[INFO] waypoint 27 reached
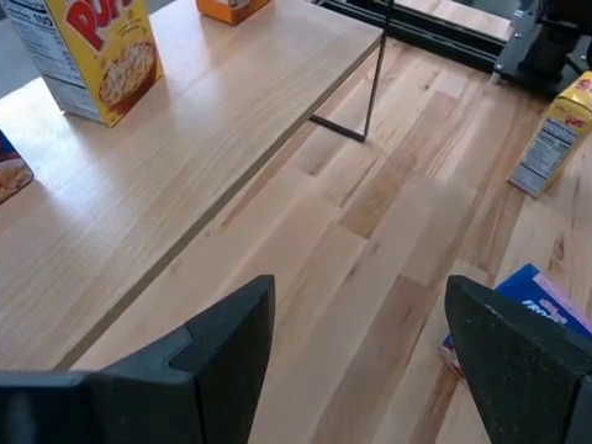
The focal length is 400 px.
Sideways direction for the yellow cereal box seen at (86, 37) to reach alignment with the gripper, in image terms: right.
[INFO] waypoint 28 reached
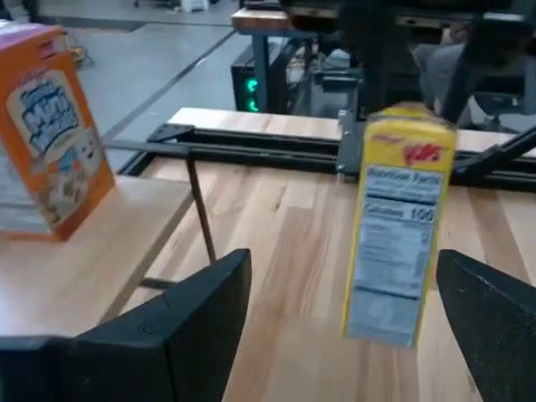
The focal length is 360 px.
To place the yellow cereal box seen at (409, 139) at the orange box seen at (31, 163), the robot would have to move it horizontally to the left in the image.
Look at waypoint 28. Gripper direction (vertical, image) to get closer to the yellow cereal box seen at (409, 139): up.
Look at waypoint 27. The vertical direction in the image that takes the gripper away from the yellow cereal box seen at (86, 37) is down.
